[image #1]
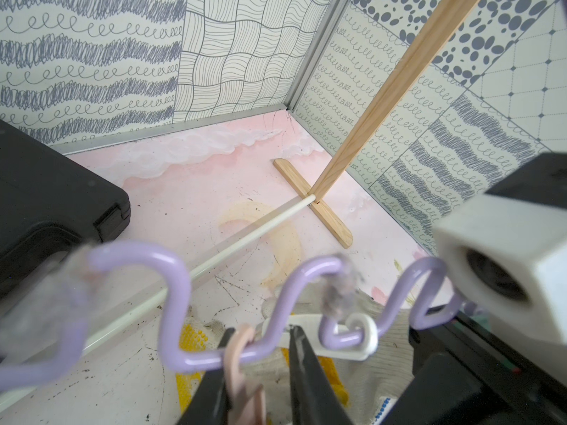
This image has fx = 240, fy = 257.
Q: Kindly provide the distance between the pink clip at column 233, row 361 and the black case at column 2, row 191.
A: Straight line: 298 mm.
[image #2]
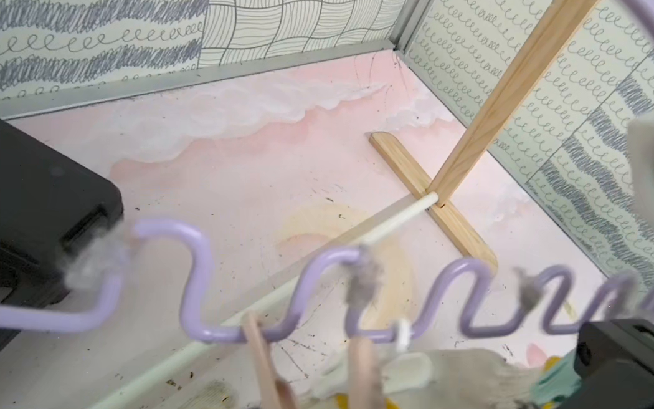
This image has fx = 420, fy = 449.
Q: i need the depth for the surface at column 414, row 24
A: Approximately 740 mm.
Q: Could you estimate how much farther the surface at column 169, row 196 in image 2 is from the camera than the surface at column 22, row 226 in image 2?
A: Around 120 mm deeper.
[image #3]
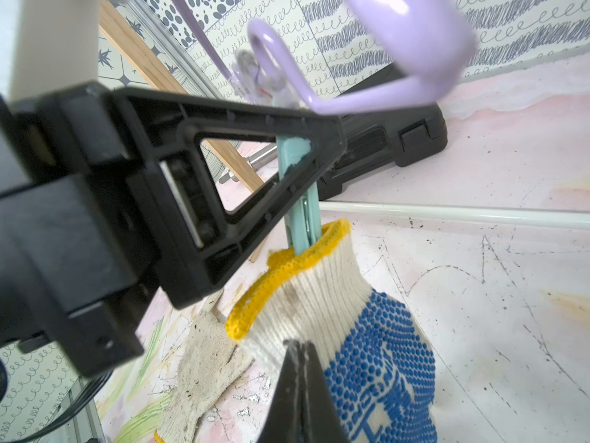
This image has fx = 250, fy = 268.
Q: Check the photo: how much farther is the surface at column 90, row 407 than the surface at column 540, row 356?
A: It's 302 mm deeper.
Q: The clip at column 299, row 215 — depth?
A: I'd say 112 mm.
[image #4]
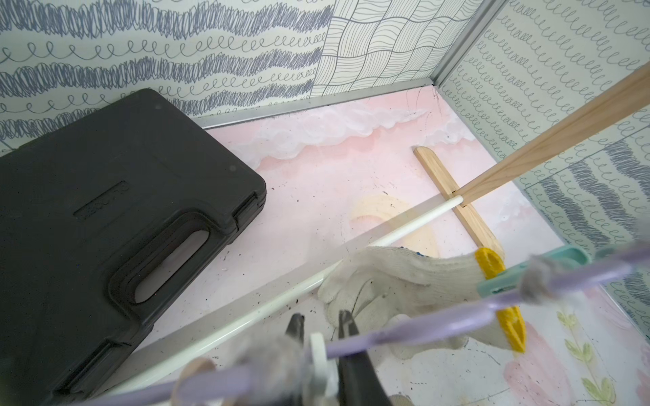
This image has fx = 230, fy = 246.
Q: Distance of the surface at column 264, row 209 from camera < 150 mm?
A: nope
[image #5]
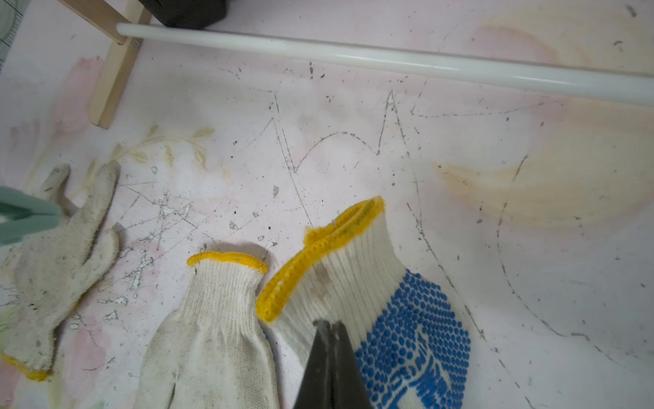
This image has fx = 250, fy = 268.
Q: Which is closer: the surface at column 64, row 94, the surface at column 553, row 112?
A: It looks like the surface at column 553, row 112 is nearer.
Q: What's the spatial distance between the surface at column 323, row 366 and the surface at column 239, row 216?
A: Straight line: 177 mm.
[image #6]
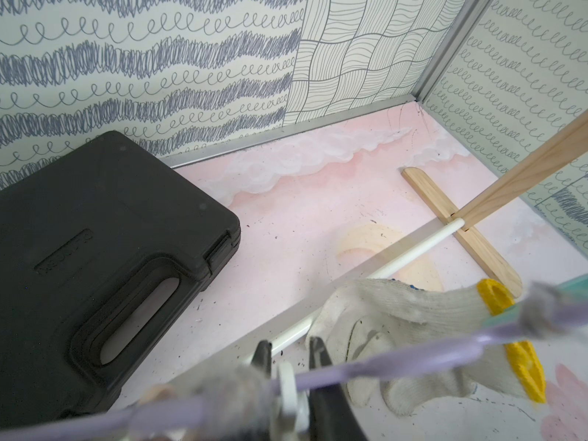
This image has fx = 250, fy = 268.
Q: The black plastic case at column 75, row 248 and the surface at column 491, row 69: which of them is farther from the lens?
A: The surface at column 491, row 69 is deeper.
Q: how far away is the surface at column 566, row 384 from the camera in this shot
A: 303 mm.
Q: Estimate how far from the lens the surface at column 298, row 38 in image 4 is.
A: Looks like 336 mm.
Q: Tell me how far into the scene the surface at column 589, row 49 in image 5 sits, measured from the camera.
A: 162 mm from the camera.
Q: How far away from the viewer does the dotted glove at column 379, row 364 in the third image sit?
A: Roughly 104 mm from the viewpoint.
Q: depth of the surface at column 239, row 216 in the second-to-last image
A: I'd estimate 228 mm.
